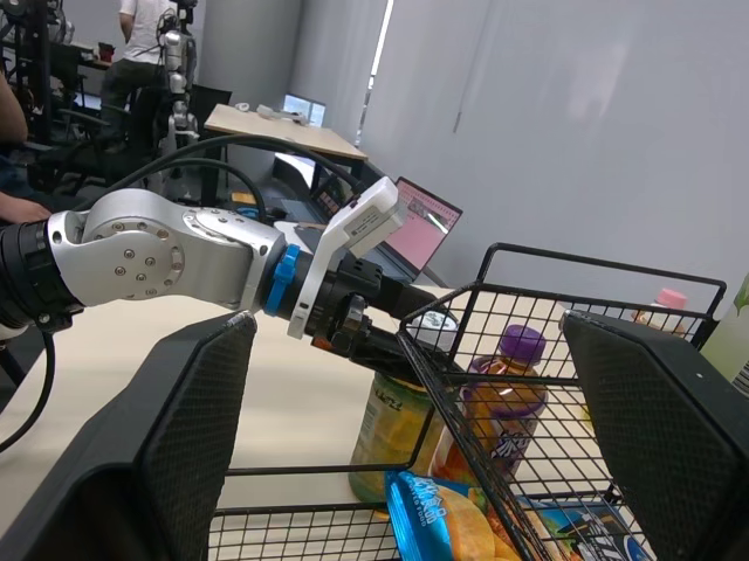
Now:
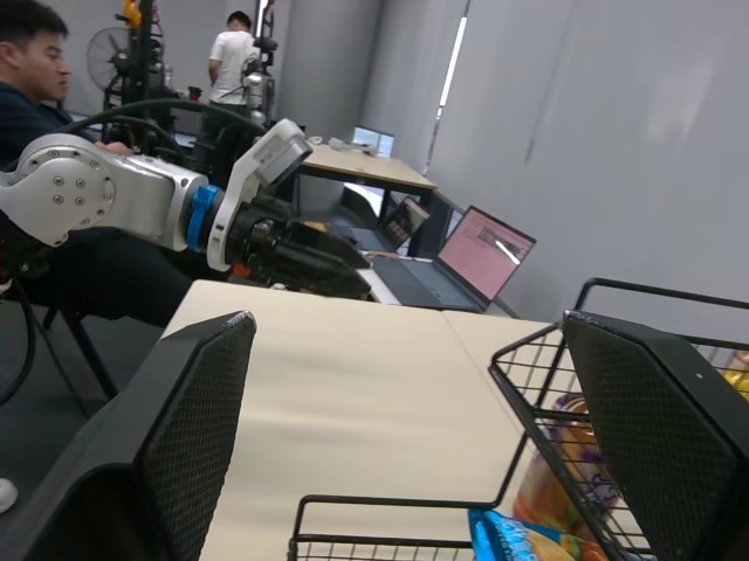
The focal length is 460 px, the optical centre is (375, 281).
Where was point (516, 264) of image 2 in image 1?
[444, 234]
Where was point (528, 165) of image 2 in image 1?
[456, 137]
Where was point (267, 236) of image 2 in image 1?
moved
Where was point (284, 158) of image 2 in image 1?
moved
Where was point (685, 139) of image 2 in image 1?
[598, 115]
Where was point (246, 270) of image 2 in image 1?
moved
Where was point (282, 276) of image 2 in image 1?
moved
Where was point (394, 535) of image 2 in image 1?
[316, 502]
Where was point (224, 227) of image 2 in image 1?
moved
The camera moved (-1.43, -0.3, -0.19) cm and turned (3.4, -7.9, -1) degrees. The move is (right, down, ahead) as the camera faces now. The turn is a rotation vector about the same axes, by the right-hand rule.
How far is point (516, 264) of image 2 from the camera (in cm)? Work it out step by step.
In image 1: (444, 234)
Lens distortion: small
Corrected for the turn = (444, 234) rotated by (-3.4, 7.9, 1) degrees = (511, 262)
Parallax in x = 511 - 516 = -5 px, too small to triangulate
Estimated depth ≈ 109.7 cm
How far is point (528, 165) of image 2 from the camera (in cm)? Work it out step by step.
In image 1: (456, 137)
Lens distortion: small
Corrected for the turn = (456, 137) rotated by (-3.4, 7.9, 1) degrees = (524, 164)
Parallax in x = 524 - 528 = -4 px, too small to triangulate
Estimated depth ≈ 139.1 cm
